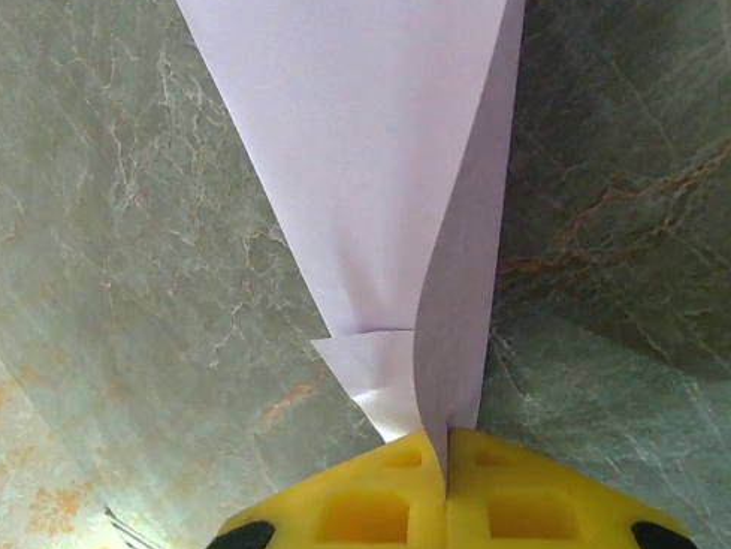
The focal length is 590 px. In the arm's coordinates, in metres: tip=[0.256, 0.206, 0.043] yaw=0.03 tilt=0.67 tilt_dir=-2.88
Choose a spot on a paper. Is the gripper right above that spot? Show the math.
Paper: at (372, 94)
Going straight down, the gripper lands at: (540, 360)
Error right in the image ~ -0.036 m
Error up in the image ~ 0.045 m
Image right, in the arm's axes = (cos(yaw), sin(yaw)) = (cos(0.03), sin(0.03)) = (1.000, 0.030)
Image up, in the arm's axes = (-sin(yaw), cos(yaw)) = (-0.030, 1.000)
Move = error right * image right + error up * image up = -0.036 * (1.000, 0.030) + 0.045 * (-0.030, 1.000) = (-0.037, 0.044) m
New position = tip + move = (0.256, 0.206) + (-0.037, 0.044) = (0.219, 0.250) m
Length of the move = sqrt((-0.037)**2 + 0.044**2) = 0.057 m
Lined up (within 0.02 m)? 0.057 >= 0.02, so no
